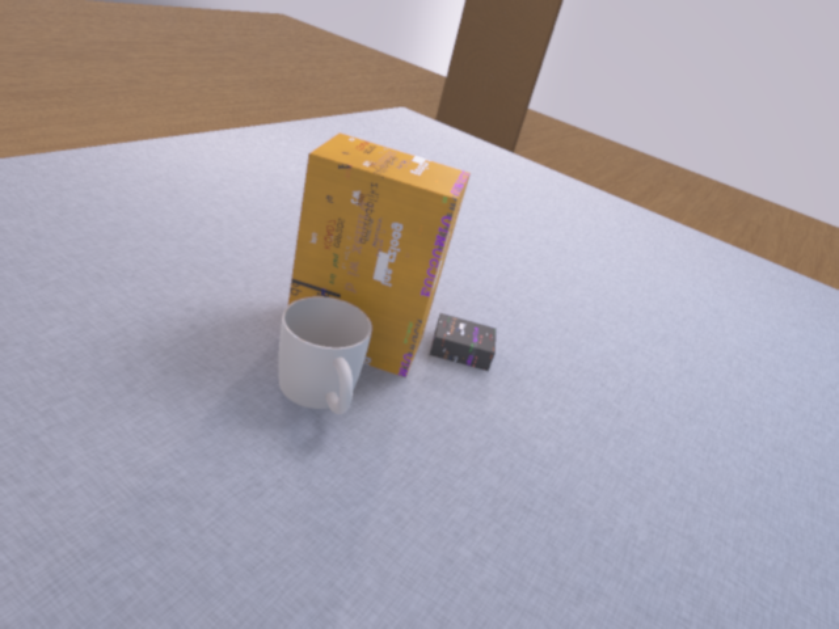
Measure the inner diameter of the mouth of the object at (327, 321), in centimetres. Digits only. 7.1
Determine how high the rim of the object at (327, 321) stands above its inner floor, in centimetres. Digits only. 6.6
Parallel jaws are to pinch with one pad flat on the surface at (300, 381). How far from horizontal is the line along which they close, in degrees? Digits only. 4
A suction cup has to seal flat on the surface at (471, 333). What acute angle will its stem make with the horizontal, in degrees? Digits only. 90
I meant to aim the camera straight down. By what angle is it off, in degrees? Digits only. 58
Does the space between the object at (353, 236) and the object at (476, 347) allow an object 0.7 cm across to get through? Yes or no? yes
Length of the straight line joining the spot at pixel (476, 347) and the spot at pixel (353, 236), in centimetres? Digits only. 17.7
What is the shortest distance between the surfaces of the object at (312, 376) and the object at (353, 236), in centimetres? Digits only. 1.0
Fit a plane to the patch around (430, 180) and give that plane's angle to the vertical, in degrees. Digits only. 90
